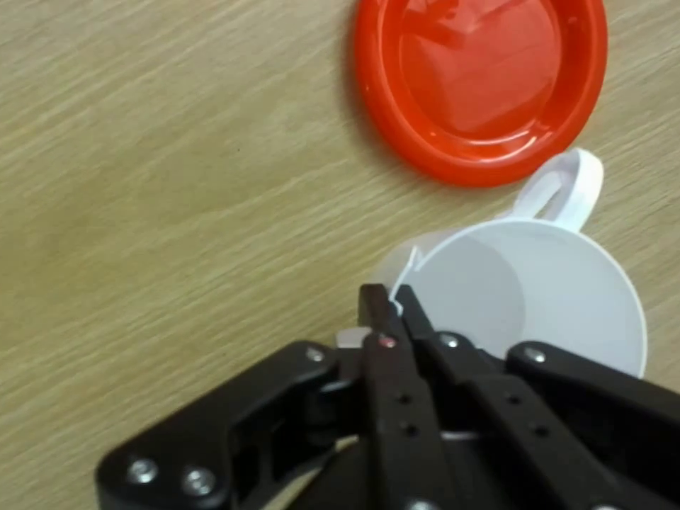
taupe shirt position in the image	not in frame
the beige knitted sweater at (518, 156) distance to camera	beige knitted sweater not visible
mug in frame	true
